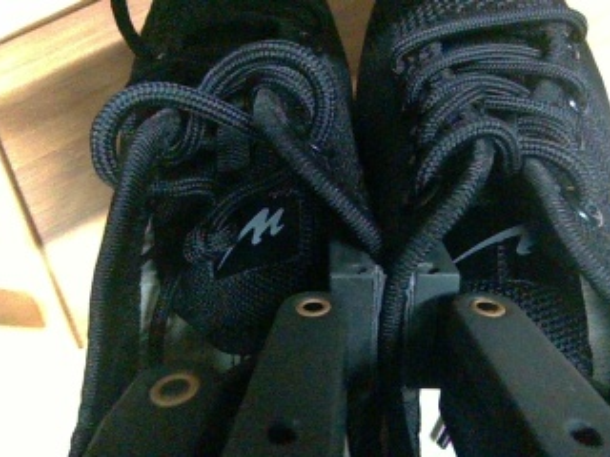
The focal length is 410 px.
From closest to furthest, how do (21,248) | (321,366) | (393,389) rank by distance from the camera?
(321,366)
(393,389)
(21,248)

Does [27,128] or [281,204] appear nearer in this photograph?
[281,204]

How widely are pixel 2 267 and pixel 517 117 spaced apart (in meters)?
0.222

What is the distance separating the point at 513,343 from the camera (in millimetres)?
62

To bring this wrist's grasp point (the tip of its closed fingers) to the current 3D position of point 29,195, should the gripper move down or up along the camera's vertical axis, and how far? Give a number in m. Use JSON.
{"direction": "up", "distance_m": 0.023}

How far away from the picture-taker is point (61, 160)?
220mm

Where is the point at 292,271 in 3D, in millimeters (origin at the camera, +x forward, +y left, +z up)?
(96, 3, -10)

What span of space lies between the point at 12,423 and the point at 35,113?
15.4 cm

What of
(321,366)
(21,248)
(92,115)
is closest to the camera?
(321,366)

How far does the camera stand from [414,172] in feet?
0.292

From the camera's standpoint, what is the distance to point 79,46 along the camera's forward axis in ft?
0.789

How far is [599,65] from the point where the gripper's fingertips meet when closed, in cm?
20.7

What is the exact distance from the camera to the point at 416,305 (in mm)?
80

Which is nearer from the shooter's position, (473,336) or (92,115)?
(473,336)

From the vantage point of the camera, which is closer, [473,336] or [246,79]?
[473,336]

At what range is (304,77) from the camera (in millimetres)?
96

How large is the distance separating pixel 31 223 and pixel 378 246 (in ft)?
0.634

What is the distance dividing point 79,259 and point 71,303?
0.021 meters

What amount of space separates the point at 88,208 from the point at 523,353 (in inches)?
8.18

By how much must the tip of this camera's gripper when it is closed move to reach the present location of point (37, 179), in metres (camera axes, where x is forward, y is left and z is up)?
(0.106, 0.154, 0.031)

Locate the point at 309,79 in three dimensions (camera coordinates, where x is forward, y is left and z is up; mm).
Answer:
(96, -1, 35)

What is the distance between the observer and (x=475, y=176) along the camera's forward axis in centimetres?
8.0

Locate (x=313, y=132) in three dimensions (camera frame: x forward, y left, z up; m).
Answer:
(0.097, -0.002, 0.023)

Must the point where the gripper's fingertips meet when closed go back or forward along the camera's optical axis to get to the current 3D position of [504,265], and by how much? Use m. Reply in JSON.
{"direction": "back", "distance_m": 0.021}

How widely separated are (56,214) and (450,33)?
0.197 metres

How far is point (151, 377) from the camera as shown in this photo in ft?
0.203

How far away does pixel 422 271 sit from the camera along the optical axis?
0.080 meters
